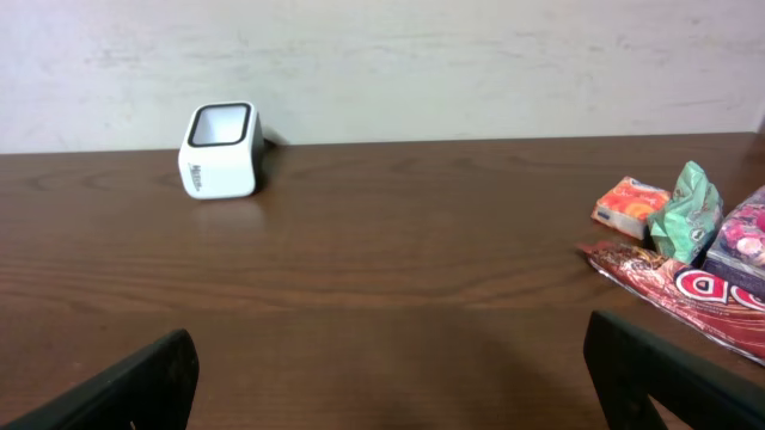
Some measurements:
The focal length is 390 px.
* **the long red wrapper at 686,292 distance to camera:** 298 mm
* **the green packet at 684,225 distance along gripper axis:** 226 mm
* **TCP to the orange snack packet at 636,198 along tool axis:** 292 mm
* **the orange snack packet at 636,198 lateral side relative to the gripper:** right
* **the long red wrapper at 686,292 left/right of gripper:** right
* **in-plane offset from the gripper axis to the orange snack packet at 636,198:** 260 mm to the right, 78 mm down
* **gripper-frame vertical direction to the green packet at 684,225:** down
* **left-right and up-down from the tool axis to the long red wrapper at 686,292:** 238 mm to the right, 108 mm down
